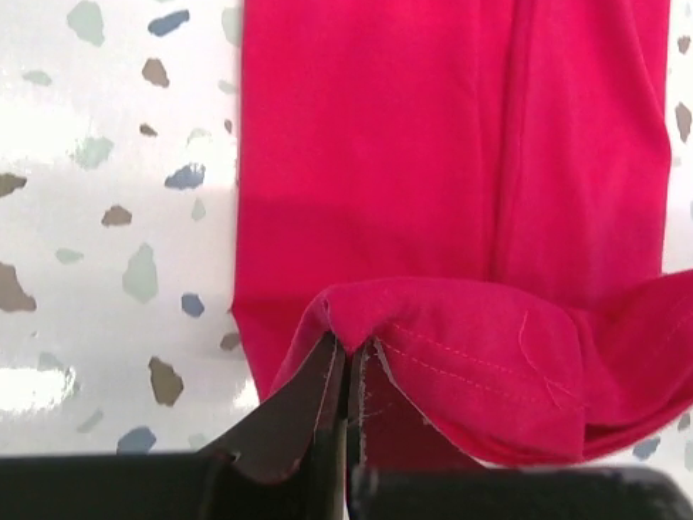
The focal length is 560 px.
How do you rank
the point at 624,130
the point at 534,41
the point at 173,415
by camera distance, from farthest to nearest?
the point at 624,130 > the point at 534,41 > the point at 173,415

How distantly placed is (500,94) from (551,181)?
0.153ft

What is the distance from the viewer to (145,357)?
0.698 ft

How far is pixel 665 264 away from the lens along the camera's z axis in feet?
0.947

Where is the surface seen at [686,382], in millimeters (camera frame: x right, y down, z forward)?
(136, 49, 212)

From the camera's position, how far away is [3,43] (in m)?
0.195

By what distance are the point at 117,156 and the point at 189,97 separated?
0.035m

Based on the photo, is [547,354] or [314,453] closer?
[314,453]

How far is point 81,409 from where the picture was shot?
20.7cm

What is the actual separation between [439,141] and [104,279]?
145mm

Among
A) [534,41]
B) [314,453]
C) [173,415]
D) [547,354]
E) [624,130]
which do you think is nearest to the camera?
[314,453]

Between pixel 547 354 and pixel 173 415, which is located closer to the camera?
pixel 547 354

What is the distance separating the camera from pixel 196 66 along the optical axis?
214 mm

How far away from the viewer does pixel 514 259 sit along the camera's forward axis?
24.6cm

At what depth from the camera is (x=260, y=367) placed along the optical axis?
213 mm

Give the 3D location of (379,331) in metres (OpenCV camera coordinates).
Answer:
(0.010, 0.020, 0.158)

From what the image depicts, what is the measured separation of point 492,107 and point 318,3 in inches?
3.49

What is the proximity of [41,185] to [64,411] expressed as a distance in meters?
0.081

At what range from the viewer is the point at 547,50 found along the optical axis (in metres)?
0.251

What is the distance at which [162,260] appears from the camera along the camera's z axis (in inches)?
8.39

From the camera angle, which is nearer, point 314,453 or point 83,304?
point 314,453

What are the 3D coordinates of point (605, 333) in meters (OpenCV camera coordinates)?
(0.110, 0.031, 0.227)

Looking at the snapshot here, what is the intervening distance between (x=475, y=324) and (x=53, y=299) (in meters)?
0.148
